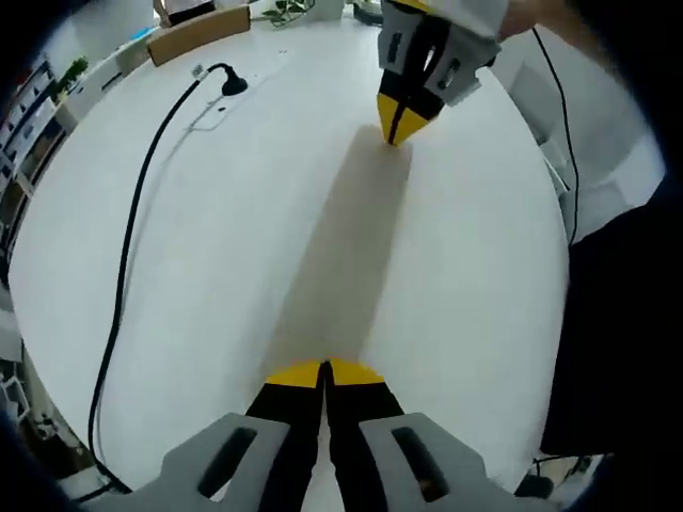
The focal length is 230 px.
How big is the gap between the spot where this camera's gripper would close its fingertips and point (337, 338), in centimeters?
2.9

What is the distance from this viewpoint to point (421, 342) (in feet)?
0.511

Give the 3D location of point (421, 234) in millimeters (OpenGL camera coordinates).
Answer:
(77, 20, -186)

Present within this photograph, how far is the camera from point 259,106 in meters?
0.222

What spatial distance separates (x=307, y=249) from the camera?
0.170 metres

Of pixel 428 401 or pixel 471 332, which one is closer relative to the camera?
pixel 428 401

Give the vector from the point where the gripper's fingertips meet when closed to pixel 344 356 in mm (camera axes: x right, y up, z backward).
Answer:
(11, -20, -24)

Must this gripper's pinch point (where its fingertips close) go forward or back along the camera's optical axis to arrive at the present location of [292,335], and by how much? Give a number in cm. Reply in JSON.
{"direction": "forward", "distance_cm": 2.5}

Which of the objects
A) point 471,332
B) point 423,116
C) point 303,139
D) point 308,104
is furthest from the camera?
point 308,104

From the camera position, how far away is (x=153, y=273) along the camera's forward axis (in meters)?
0.148

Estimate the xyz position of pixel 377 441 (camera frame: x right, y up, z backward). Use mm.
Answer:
(12, -50, -45)

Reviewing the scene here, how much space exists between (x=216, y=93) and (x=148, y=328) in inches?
12.31

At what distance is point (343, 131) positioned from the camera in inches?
8.52

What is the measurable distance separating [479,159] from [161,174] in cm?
39.0

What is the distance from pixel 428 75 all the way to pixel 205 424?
30.1cm

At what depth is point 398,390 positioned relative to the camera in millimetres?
143

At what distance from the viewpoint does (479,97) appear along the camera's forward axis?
32.5 cm

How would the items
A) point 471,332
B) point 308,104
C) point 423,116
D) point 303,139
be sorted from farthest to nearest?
1. point 308,104
2. point 303,139
3. point 471,332
4. point 423,116

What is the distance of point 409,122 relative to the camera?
0.143m

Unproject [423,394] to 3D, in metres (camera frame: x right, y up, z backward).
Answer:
(0.071, -0.108, -0.143)

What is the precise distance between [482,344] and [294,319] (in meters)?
0.167

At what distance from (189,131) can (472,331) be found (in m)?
0.370

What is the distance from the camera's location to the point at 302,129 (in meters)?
0.212

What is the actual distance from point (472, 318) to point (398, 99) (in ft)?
0.625

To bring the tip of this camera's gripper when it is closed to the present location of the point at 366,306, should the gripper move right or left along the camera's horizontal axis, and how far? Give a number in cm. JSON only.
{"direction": "right", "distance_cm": 2.7}

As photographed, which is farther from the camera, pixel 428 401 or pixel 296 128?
pixel 296 128

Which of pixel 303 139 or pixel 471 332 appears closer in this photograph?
pixel 471 332
